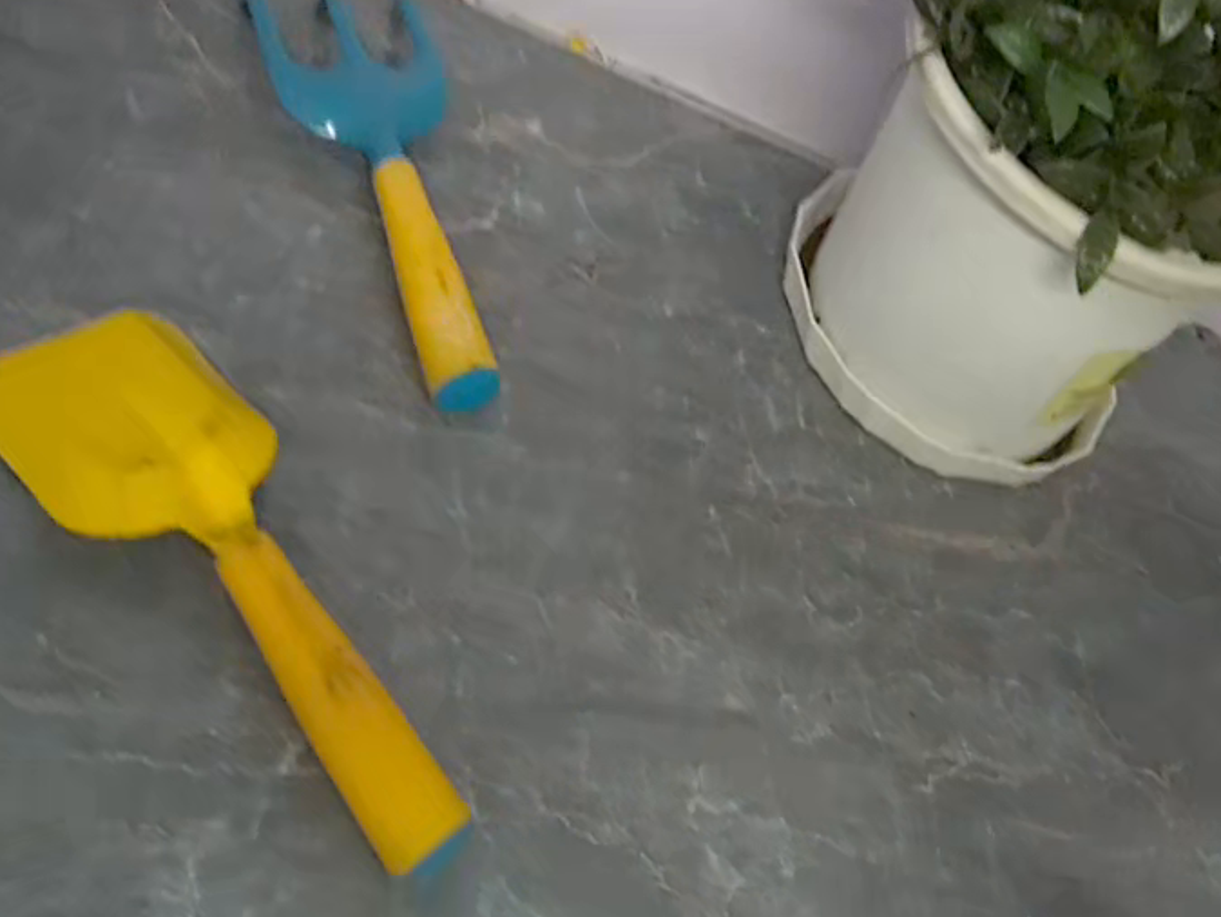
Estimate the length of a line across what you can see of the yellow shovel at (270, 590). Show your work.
True span ≈ 18.9 cm
Opposite edges: (42, 342), (470, 808)
Span in the image = √((470 - 42)² + (808 - 342)²) = 633 px
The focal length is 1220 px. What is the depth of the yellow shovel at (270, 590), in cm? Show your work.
Distance = focal length × true span / span in the image = 1220 × 18.9 / 633 = 36.4 cm
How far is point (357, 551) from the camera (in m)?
0.395
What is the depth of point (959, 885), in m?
0.407
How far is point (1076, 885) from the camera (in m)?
0.424
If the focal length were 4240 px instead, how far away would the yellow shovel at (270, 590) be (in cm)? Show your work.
Distance = focal length × true span / span in the image = 4240 × 18.9 / 633 = 126.6 cm
